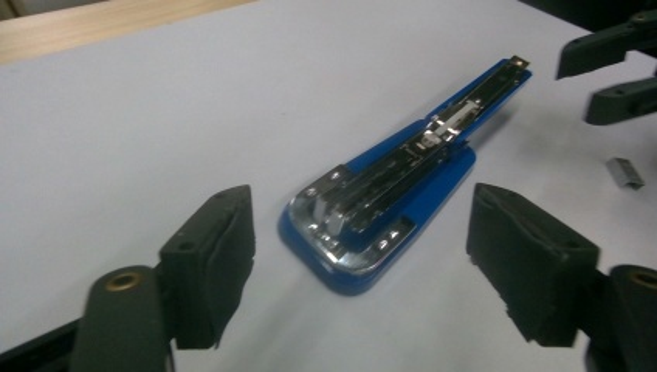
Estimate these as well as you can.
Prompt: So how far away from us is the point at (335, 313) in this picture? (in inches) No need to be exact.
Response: 6 in, roughly.

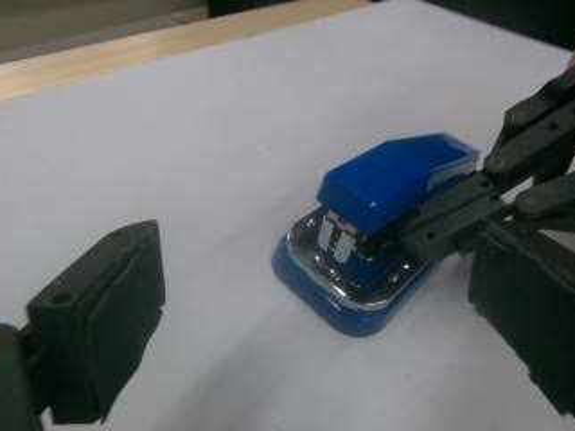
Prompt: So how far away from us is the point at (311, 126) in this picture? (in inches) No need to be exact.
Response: 11 in, roughly.

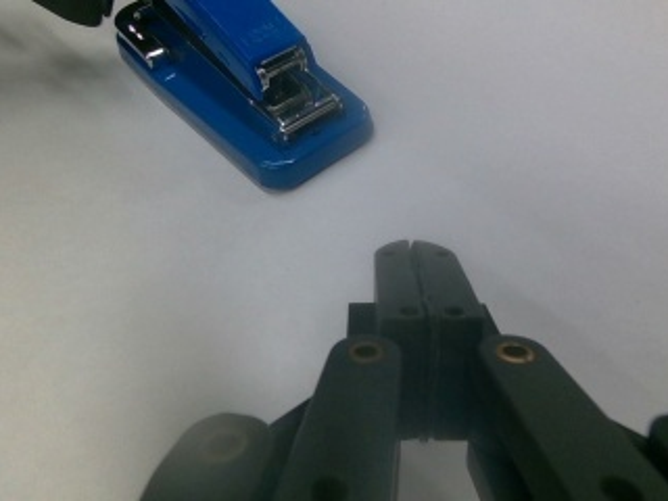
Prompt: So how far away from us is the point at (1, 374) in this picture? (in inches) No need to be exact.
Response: 5 in, roughly.

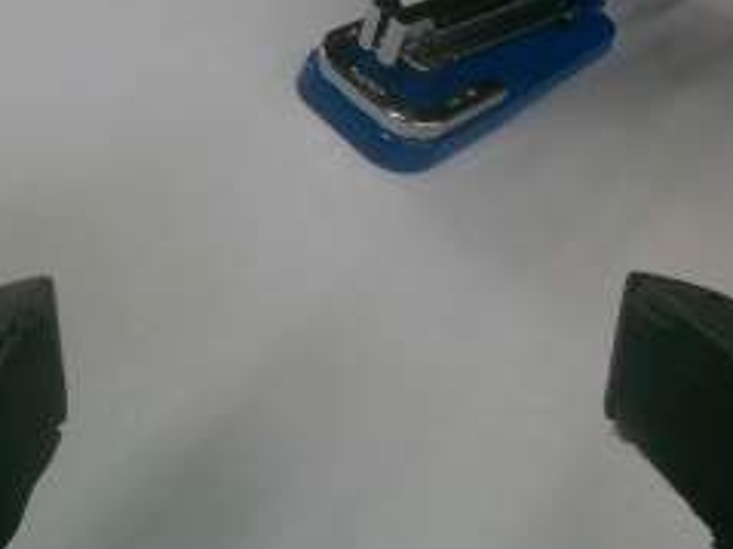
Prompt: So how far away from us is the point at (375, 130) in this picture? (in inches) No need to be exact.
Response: 8 in, roughly.

